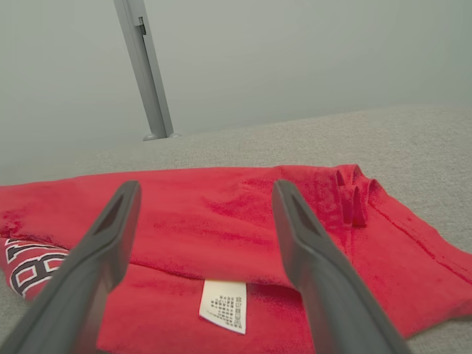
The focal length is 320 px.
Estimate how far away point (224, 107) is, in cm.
73.0
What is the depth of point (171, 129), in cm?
76.8
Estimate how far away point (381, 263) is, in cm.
19.5
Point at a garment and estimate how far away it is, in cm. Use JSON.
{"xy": [204, 226], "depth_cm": 22.2}
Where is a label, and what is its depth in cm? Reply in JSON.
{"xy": [224, 293], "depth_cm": 18.2}
